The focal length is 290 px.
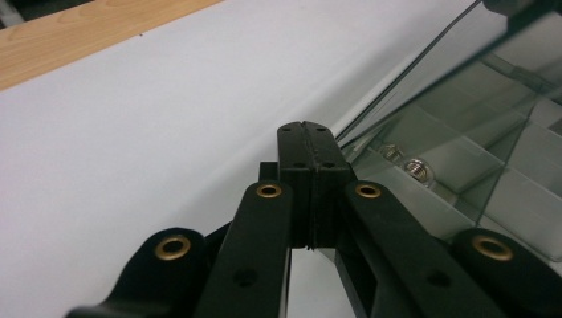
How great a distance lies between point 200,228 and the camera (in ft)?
0.53

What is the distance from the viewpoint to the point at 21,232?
149 mm

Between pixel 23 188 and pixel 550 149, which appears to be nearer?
pixel 23 188

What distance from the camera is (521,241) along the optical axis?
7.07 inches

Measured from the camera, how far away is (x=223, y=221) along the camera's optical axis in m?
0.17

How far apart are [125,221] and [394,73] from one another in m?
0.24

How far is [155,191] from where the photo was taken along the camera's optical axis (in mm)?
170

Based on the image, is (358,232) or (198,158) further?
(198,158)

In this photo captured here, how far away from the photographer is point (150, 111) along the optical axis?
0.20 metres

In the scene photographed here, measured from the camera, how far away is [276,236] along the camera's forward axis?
0.200 ft

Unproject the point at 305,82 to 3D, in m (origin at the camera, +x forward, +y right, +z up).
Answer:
(0.231, 0.021, 0.061)

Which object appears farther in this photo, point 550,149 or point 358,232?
point 550,149

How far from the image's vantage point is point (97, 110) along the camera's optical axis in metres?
0.20

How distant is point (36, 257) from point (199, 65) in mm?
161

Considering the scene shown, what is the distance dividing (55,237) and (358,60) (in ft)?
0.83

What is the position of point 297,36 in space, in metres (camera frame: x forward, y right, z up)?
(0.264, 0.016, 0.112)

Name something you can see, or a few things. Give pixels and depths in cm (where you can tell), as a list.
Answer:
- nut [418,167]: 19.0 cm
- lid [449,73]

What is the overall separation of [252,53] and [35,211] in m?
0.18
